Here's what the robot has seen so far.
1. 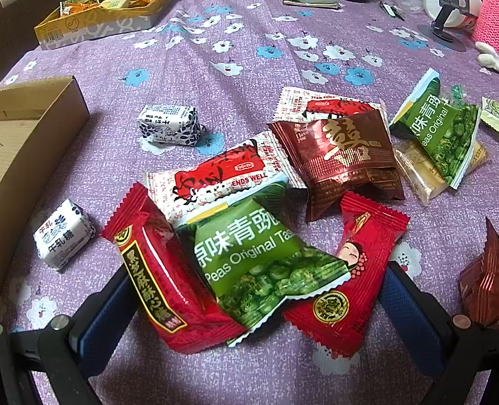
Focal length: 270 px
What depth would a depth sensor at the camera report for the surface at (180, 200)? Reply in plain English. 11.9 centimeters, roughly.
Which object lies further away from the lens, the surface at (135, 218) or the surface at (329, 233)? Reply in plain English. The surface at (329, 233), by depth.
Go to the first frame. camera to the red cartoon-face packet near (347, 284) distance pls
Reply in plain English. Its depth is about 9.4 centimeters.
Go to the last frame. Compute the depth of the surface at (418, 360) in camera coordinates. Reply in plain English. The surface at (418, 360) sits about 6.5 centimeters away.
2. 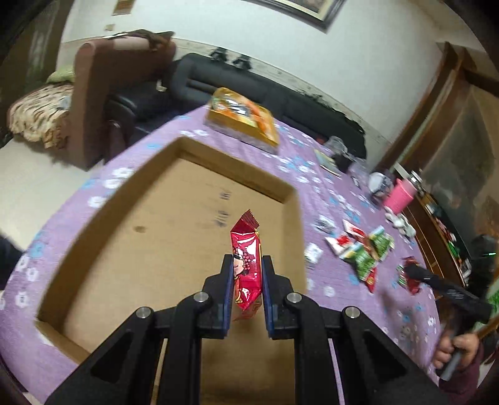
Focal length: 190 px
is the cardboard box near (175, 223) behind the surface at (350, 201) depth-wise no
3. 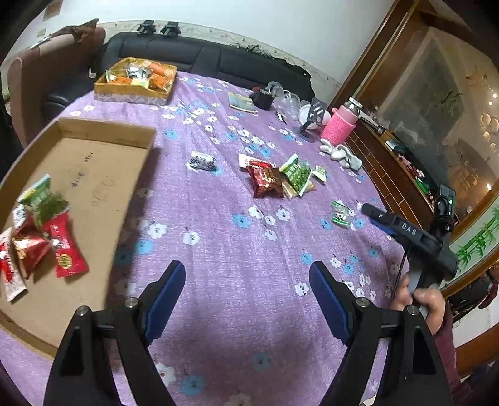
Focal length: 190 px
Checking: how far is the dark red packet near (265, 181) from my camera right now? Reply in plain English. 28.0 centimeters or so.
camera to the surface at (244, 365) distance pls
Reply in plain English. Maybe 13.8 centimeters.
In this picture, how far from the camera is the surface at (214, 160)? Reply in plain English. It's about 27.5 centimeters away.
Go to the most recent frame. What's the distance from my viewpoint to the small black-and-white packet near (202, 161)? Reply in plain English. Somewhere near 26.6 centimeters.
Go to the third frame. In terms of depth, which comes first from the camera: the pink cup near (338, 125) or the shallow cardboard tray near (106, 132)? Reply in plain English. The shallow cardboard tray.
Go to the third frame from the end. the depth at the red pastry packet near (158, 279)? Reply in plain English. Roughly 8.9 centimeters.
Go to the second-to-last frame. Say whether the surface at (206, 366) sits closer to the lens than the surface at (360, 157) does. yes
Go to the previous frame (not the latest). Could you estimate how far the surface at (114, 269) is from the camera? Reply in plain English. Its depth is about 13.8 centimeters.
